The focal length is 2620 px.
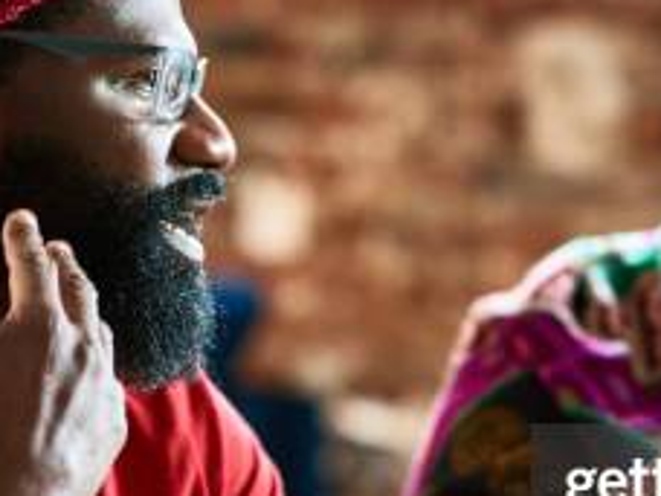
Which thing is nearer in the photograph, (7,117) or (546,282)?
(7,117)

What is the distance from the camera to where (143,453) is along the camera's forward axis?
1.93 metres

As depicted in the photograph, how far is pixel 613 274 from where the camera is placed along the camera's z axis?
250 centimetres

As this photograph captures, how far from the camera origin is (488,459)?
2.35m

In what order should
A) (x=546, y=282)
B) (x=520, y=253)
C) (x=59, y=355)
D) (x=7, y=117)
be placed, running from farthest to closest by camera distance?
(x=520, y=253) > (x=546, y=282) > (x=7, y=117) > (x=59, y=355)

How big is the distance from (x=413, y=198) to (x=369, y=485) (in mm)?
540

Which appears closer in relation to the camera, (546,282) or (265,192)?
(546,282)

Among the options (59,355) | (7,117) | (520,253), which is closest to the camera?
(59,355)

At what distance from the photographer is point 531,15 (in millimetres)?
4710

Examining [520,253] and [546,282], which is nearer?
[546,282]

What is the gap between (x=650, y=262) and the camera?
2.50 m

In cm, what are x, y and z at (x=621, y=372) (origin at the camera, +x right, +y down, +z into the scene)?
(27, 11, 240)

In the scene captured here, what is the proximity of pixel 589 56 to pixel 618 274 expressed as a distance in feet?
7.27

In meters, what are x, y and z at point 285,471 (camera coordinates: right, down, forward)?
(-0.07, 0.32, 3.80)

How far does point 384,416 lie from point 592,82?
74cm

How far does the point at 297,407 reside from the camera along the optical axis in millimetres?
3811

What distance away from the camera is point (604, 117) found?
468 cm

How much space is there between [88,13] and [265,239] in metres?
3.22

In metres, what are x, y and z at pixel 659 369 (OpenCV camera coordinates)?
(0.30, 0.11, 2.41)

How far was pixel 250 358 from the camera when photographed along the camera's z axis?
4620 millimetres

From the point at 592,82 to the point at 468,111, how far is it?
25 centimetres

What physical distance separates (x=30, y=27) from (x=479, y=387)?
756 mm

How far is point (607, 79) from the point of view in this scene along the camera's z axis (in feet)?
15.3
